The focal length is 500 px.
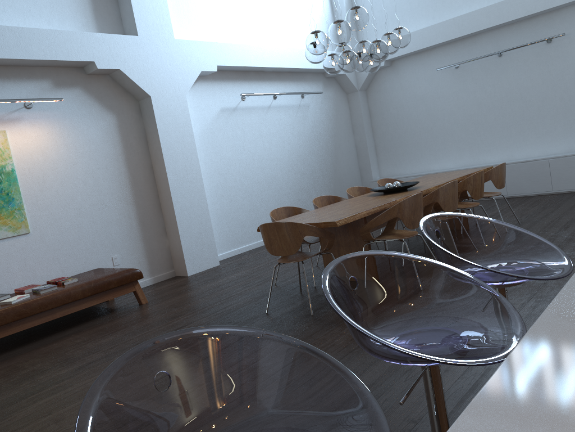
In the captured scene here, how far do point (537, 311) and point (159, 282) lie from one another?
16.4ft

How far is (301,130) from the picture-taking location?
9599mm

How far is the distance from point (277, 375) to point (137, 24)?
6.68 metres

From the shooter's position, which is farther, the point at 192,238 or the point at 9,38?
the point at 192,238

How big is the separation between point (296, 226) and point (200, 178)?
134 inches

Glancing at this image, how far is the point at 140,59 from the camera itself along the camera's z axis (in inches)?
264

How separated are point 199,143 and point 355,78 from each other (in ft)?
14.4

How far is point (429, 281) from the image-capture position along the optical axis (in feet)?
4.95

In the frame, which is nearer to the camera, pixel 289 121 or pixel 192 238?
pixel 192 238

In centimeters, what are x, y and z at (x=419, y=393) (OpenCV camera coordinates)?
(70, 94, 263)

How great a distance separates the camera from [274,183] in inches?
352

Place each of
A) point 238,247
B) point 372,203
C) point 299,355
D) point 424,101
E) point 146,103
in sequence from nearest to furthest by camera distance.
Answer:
point 299,355
point 372,203
point 146,103
point 238,247
point 424,101

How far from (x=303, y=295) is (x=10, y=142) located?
150 inches

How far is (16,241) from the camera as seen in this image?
5.69 meters

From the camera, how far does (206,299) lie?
18.1 feet

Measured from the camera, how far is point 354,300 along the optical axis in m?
1.42

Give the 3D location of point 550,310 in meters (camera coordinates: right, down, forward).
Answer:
(0.62, 0.22, 1.18)

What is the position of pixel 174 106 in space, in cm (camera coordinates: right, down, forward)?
(-160, -155, 708)

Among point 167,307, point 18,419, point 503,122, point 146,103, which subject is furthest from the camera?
point 503,122

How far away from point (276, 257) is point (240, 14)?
433cm

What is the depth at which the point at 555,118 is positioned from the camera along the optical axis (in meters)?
8.55

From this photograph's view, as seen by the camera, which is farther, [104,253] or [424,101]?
[424,101]

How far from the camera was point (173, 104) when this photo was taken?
7071 mm
